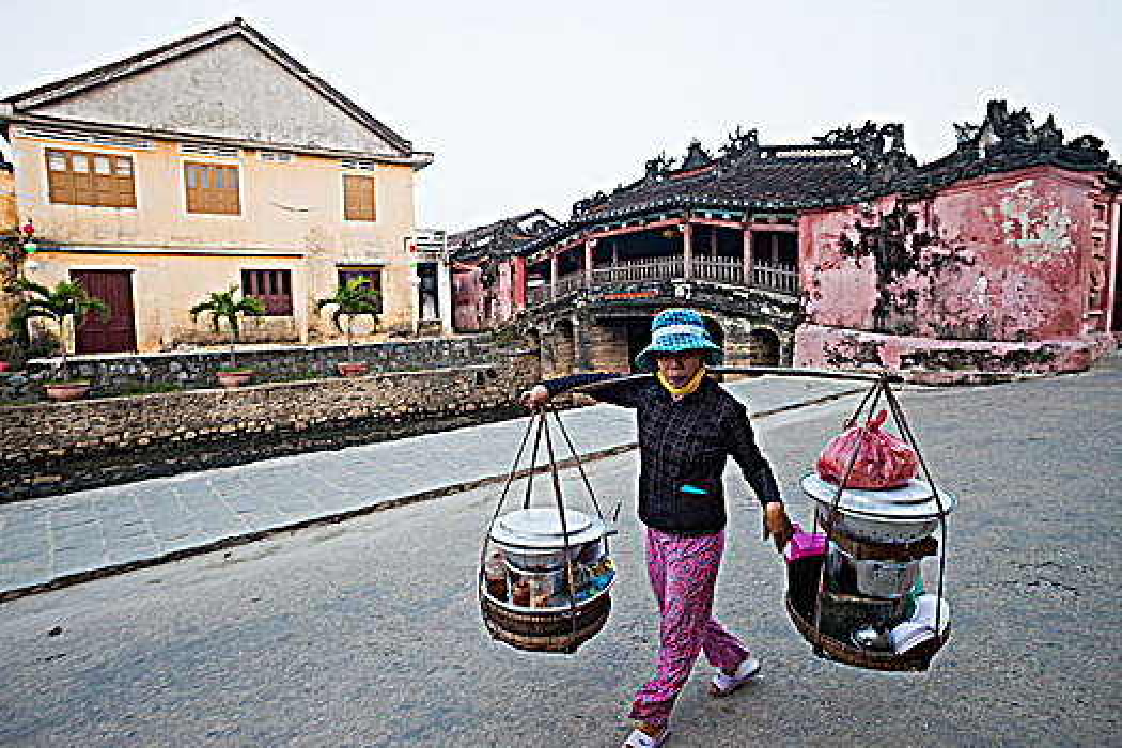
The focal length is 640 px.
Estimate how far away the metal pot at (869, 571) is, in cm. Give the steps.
Edges: (827, 564), (924, 585)
True size ≈ 36.2 cm
Size in pixels = √((924 − 827)² + (585 − 564)²) = 99 px
Distance from the camera = focal length × true size / size in pixels = 640 × 36.2 / 99 = 234.0 cm
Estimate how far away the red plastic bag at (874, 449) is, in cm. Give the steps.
Edges: (815, 462), (917, 462)
True size ≈ 38.0 cm
Size in pixels = 917 − 815 = 102 px
Distance from the camera = focal length × true size / size in pixels = 640 × 38.0 / 102 = 238.4 cm
